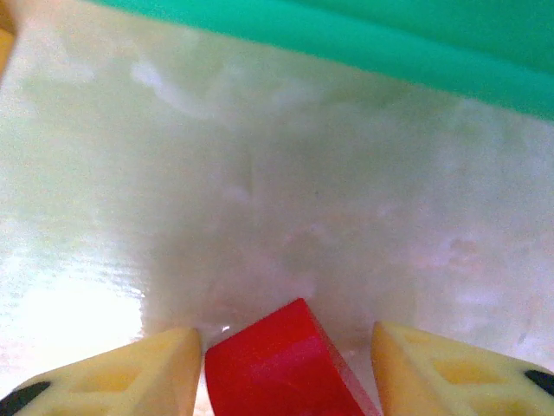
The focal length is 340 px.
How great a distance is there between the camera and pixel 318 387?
0.071m

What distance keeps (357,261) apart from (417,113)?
0.134 feet

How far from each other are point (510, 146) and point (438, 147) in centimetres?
1.9

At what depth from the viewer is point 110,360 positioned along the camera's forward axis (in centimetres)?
7.2

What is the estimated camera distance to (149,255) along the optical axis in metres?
0.089

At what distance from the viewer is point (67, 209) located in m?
0.086

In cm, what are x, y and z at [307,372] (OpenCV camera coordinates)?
(0.6, 3.5, 7.2)

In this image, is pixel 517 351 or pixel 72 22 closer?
pixel 72 22

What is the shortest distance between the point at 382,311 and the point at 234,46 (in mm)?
79

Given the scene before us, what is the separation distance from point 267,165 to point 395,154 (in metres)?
0.032

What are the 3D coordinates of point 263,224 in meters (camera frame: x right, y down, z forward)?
(-0.004, 0.004, 0.088)

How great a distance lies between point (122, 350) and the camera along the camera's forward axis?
3.01 inches

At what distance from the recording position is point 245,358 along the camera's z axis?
79mm

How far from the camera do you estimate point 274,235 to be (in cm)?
8.9

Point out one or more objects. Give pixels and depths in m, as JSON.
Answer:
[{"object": "red lego", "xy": [277, 363], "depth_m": 0.074}, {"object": "green container", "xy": [363, 39], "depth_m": 0.049}]

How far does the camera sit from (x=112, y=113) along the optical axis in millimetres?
81
